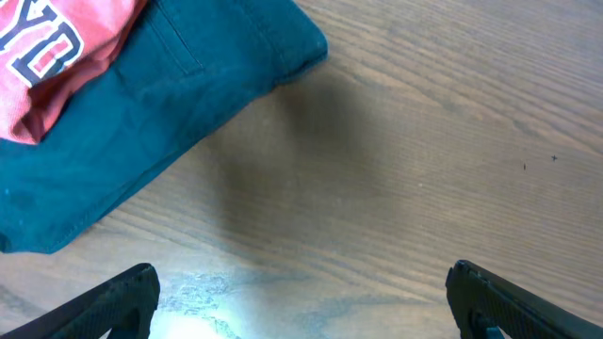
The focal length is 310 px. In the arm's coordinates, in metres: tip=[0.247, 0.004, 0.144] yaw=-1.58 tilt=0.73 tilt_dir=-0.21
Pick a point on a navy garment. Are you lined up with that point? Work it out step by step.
Navy garment: pixel (212, 51)
Going straight down, the gripper lands at: (267, 259)
Offset right in the image ~ -0.049 m
Offset up in the image ~ 0.146 m
Image right, in the arm's axes = (cos(yaw), sin(yaw)) = (cos(-1.58), sin(-1.58)) = (-0.009, -1.000)
Image up, in the arm's axes = (-sin(yaw), cos(yaw)) = (1.000, -0.009)
Move = offset right * image right + offset up * image up = -0.049 * (-0.009, -1.000) + 0.146 * (1.000, -0.009) = (0.146, 0.048) m
New position = tip + move = (0.247, 0.004) + (0.146, 0.048) = (0.393, 0.052) m
Distance to move = sqrt(0.146**2 + 0.048**2) = 0.154 m
Lined up (within 0.02 m)? 0.154 >= 0.02, so no
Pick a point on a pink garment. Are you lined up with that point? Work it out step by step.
Pink garment: pixel (63, 36)
Going straight down, the gripper lands at: (267, 259)
Offset right in the image ~ -0.123 m
Offset up in the image ~ 0.120 m
Image right, in the arm's axes = (cos(yaw), sin(yaw)) = (cos(-1.58), sin(-1.58)) = (-0.009, -1.000)
Image up, in the arm's axes = (-sin(yaw), cos(yaw)) = (1.000, -0.009)
Move = offset right * image right + offset up * image up = -0.123 * (-0.009, -1.000) + 0.120 * (1.000, -0.009) = (0.121, 0.122) m
New position = tip + move = (0.247, 0.004) + (0.121, 0.122) = (0.368, 0.126) m
Distance to move = sqrt(0.121**2 + 0.122**2) = 0.172 m
Lined up (within 0.02 m)? 0.172 >= 0.02, so no
